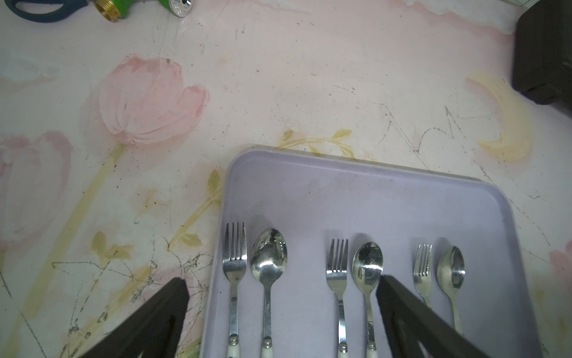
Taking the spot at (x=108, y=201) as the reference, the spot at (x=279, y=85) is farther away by 7 cm.
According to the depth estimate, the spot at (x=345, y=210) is 24 cm from the camera.
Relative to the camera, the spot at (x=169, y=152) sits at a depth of 22 cm.
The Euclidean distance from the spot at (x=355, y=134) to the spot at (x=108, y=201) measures 29 cm.
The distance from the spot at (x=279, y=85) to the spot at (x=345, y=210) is 17 cm.
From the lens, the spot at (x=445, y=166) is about 29 cm away.
